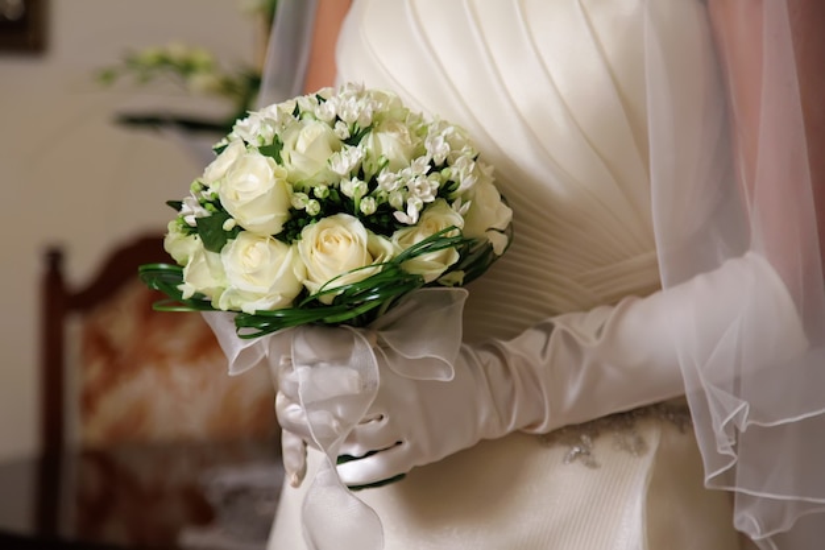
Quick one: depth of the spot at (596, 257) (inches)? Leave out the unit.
49.3
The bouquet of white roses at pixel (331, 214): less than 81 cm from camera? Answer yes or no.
No
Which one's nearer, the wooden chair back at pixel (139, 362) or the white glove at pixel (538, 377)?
white glove
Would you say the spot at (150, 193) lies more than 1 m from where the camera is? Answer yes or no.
Yes
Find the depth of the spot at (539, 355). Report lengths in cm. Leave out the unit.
121.4
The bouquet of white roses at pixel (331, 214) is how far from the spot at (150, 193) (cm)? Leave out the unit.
173.2
